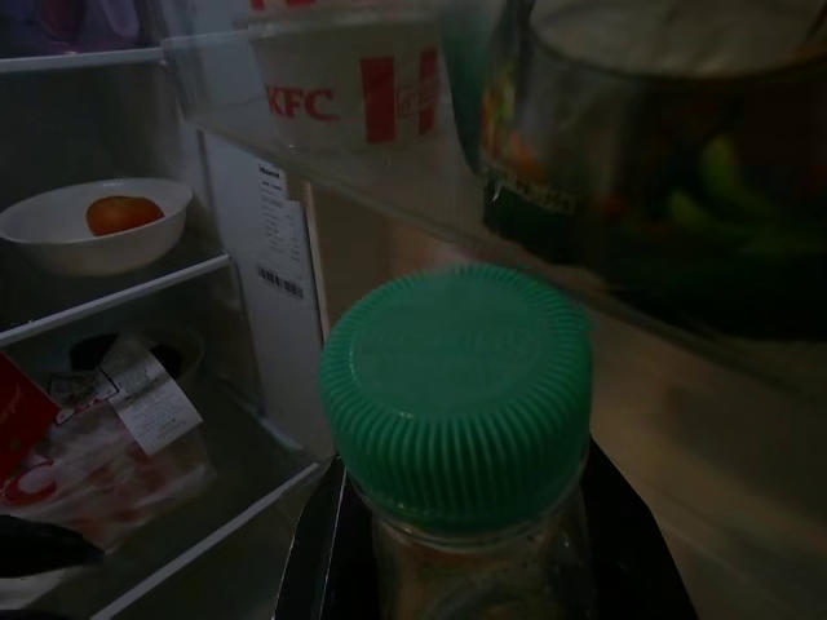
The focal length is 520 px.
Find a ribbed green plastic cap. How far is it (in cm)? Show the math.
Pixel: (458, 368)
Edge pixels: (323, 399), (589, 399)
Size in pixels = 589 - 323 = 266 px
True size ≈ 3.2 cm
Distance = focal length * true size / size in pixels = 520 * 3.2 / 266 = 6.3 cm
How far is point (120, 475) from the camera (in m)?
0.477
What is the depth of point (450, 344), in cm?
6.4
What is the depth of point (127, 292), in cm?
43.8
